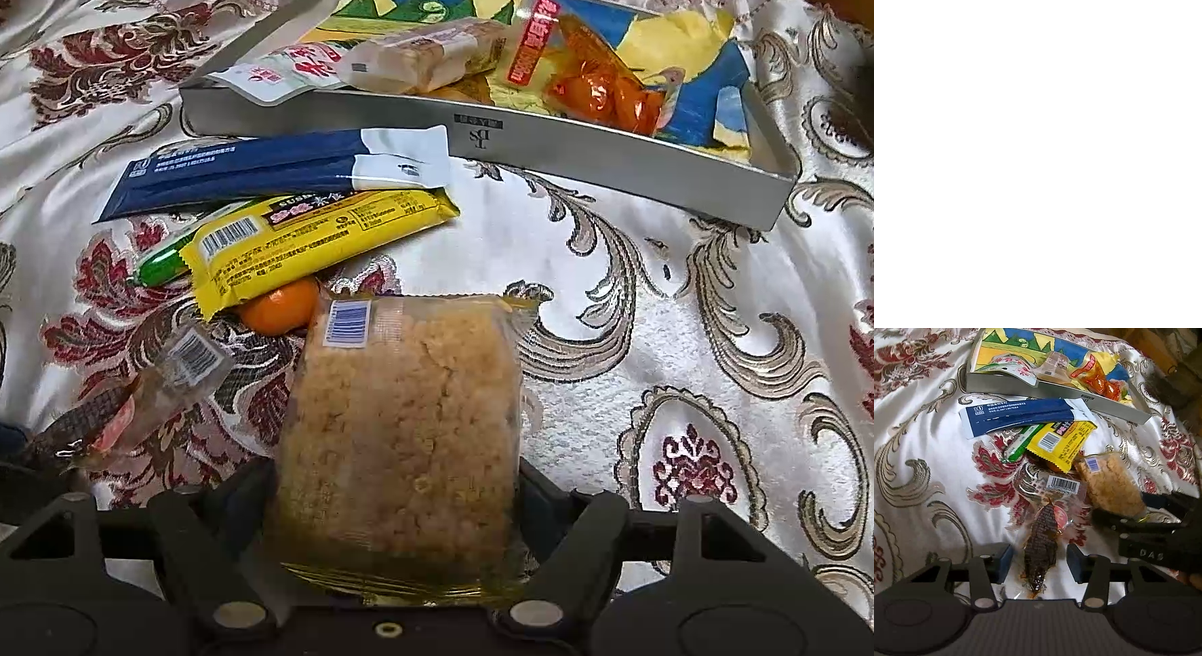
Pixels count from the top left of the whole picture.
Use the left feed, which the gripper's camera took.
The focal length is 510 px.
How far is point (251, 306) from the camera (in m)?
0.186
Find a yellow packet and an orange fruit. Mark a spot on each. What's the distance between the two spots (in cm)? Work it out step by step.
Yellow packet: at (315, 241), depth ≈ 18.5 cm
Orange fruit: at (278, 305), depth ≈ 18.6 cm
Difference in the image plane ≈ 2.8 cm
Depth difference = 18.6 - 18.5 = 0.1 cm
Distance = sqrt(difference in the image plane^2 + depth difference^2) = sqrt(2.8^2 + 0.1^2) = 2.8 cm
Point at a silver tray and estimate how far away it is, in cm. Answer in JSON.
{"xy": [491, 140], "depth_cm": 22.4}
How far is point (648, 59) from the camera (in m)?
0.315
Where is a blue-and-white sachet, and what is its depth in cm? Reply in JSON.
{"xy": [275, 170], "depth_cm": 20.6}
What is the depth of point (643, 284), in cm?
19.4
